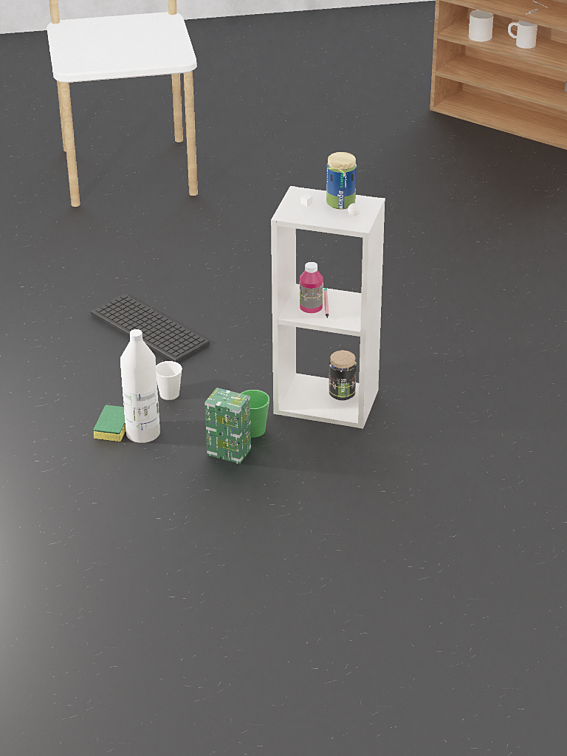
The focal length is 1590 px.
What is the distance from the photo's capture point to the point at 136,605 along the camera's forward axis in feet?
11.852

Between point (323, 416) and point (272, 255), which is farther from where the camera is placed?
point (323, 416)

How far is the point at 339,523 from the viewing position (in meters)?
3.837

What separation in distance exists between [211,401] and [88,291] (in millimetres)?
884

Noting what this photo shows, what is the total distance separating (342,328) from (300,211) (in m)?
0.317

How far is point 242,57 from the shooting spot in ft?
19.718

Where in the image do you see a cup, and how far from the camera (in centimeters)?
(168, 379), 419.8 centimeters

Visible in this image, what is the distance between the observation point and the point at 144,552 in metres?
3.758

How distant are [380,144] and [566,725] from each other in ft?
8.580

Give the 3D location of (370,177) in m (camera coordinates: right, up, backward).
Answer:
(0.285, 0.659, -5.240)

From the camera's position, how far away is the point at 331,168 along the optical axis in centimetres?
383.7

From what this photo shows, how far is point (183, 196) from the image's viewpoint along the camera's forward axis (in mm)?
5143

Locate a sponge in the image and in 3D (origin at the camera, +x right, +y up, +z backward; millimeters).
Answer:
(111, 424), at (-445, -119, -4114)

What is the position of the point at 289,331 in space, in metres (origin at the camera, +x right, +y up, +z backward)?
(0.014, 0.122, -4.160)

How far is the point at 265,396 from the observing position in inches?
161.47

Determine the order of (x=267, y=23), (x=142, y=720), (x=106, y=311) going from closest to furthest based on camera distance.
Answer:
(x=142, y=720) → (x=106, y=311) → (x=267, y=23)

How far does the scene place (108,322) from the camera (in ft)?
14.876

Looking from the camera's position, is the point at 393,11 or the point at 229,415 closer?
the point at 229,415

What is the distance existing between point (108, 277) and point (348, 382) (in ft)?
3.101
